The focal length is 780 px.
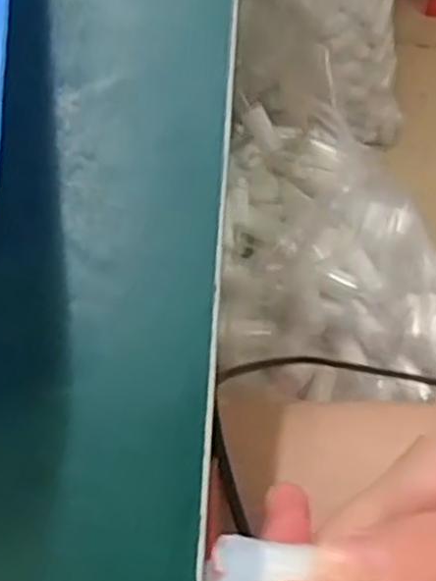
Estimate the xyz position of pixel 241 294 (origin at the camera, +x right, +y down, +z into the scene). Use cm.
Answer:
(1.7, 0.4, 59.2)

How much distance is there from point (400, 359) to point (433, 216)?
422mm

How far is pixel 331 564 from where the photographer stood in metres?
0.164

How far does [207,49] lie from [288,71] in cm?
74.8

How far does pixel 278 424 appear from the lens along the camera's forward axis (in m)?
0.346

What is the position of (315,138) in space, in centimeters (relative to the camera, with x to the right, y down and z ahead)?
(8.2, -12.5, 67.4)

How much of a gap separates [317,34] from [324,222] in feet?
1.172

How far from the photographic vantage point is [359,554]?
16.5 cm

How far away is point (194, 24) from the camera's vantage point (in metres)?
0.222

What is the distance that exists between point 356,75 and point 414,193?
0.168 m

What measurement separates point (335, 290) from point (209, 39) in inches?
16.10

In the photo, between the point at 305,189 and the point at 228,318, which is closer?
the point at 228,318

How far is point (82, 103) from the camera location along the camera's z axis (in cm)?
21.2

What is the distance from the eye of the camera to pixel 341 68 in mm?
957

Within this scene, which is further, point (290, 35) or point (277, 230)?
point (290, 35)

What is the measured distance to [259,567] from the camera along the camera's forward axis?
0.555 feet

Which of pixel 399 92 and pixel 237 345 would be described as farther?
pixel 399 92

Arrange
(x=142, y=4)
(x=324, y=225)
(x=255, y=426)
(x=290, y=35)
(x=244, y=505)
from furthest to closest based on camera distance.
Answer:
(x=290, y=35) > (x=324, y=225) > (x=255, y=426) > (x=244, y=505) > (x=142, y=4)

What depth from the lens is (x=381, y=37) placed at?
0.992m

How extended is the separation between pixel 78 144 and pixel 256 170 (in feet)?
1.462

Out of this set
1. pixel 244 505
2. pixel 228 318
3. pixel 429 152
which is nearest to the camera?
pixel 244 505

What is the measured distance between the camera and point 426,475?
18.4cm

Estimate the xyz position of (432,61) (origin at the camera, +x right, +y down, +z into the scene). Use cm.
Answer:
(30.5, -32.2, 116.4)
